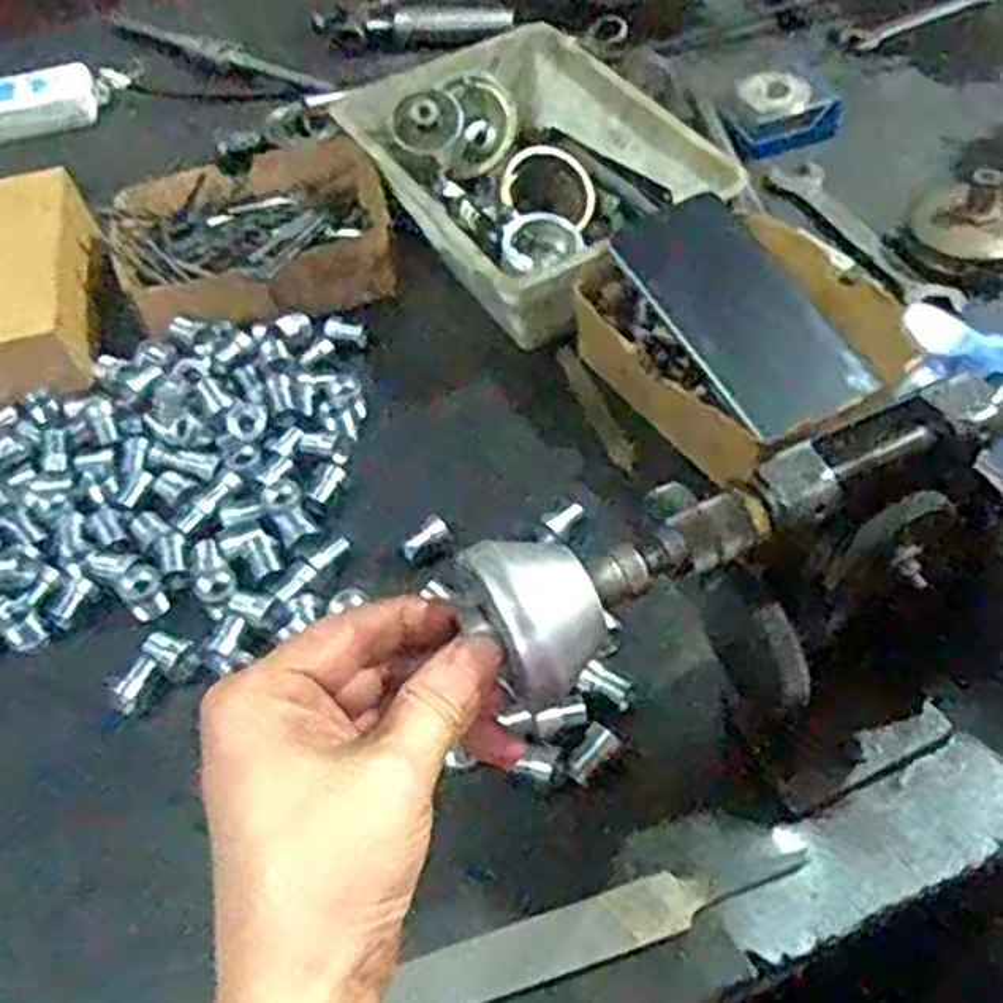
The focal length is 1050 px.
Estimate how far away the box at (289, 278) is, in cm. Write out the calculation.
Endpoints: (115, 274), (389, 212)
Real span ≈ 18.4 cm
Span in pixels = √((389 - 115)² + (274 - 212)²) = 281 px
Distance from the camera = focal length · real span / span in pixels = 1050 · 18.4 / 281 = 68.8 cm
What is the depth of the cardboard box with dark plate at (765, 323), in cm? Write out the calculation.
Endpoints: (627, 228), (839, 422)
Real span ≈ 15.9 cm
Span in pixels = √((839 - 627)² + (422 - 228)²) = 287 px
Distance from the camera = focal length · real span / span in pixels = 1050 · 15.9 / 287 = 58.2 cm
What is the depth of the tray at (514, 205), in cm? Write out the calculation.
Endpoints: (362, 85), (563, 336)
Real span ≈ 20.9 cm
Span in pixels = √((563 - 362)² + (336 - 85)²) = 322 px
Distance from the camera = focal length · real span / span in pixels = 1050 · 20.9 / 322 = 68.2 cm
